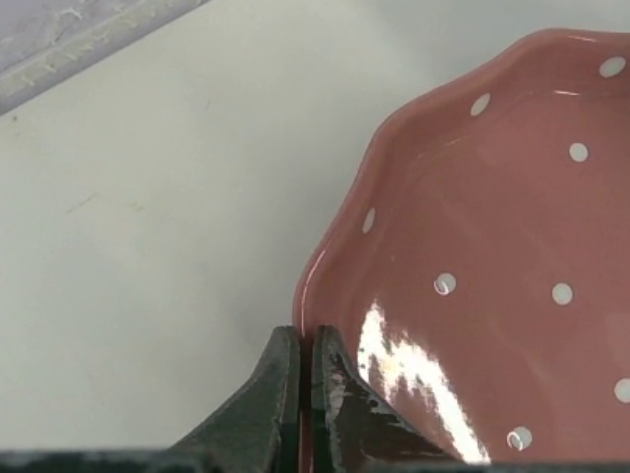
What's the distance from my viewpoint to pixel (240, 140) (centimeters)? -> 23.8 centimeters.
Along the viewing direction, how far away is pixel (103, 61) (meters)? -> The depth is 0.254 meters.
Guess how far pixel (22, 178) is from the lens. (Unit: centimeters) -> I'd estimate 23.2 centimeters.
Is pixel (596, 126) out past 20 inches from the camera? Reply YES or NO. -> NO
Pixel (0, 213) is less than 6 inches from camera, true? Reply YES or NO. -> NO
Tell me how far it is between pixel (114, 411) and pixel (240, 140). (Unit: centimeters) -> Around 10.9 centimeters, point to point.
